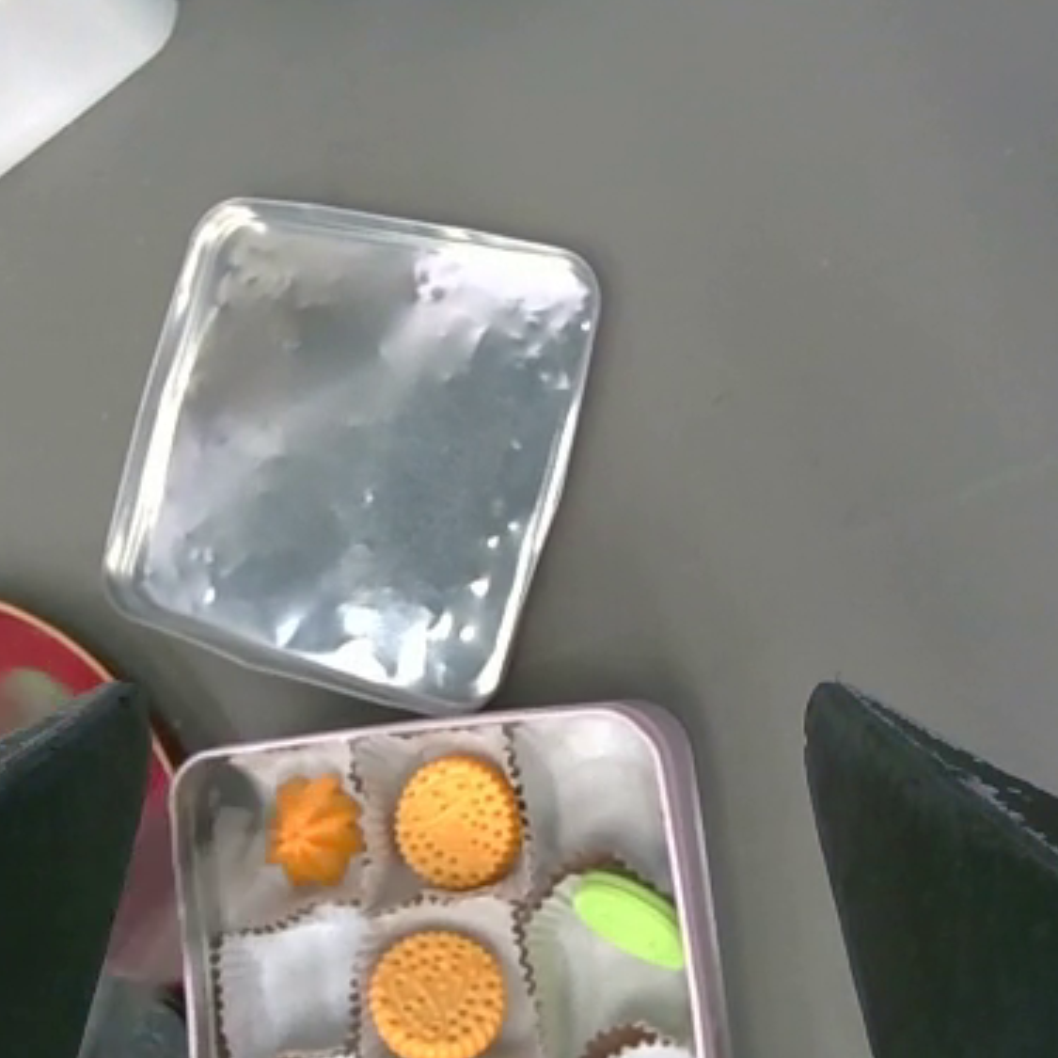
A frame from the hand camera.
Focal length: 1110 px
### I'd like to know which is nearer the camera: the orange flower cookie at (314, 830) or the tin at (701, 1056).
I'd say the tin.

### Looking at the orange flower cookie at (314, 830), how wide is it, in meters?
I'd estimate 0.036 meters.

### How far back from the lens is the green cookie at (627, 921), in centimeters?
Close to 37.6 centimeters.

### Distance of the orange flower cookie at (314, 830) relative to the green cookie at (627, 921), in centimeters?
12.6 centimeters or so.

